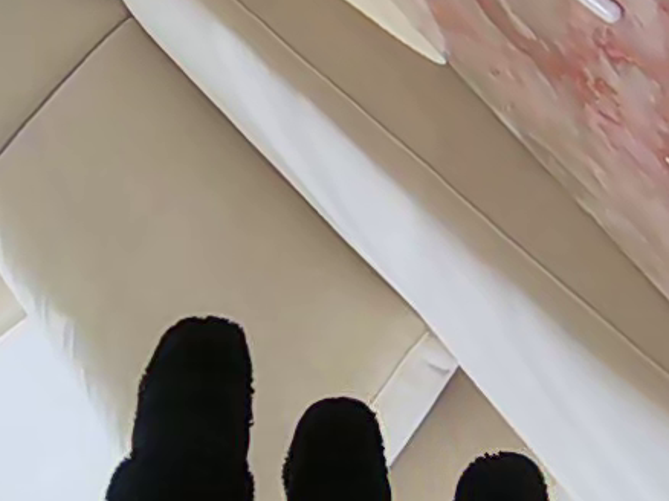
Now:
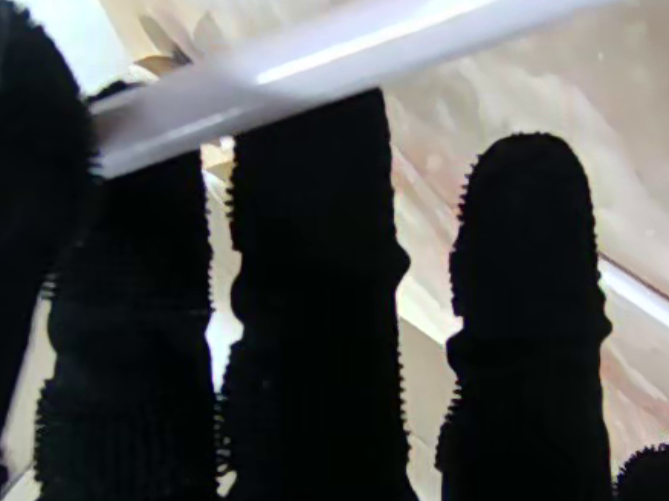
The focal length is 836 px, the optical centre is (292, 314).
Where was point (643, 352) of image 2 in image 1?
out of view
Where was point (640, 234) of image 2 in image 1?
out of view
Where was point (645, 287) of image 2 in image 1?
out of view
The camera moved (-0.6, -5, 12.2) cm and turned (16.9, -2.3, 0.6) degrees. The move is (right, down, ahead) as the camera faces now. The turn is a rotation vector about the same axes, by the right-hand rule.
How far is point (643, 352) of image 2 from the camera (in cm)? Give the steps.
Same point in image 1: out of view, so can't triangulate
Depth ≈ 33.0 cm
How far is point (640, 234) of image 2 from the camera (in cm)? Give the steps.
Same point in image 1: out of view, so can't triangulate
Depth ≈ 27.0 cm
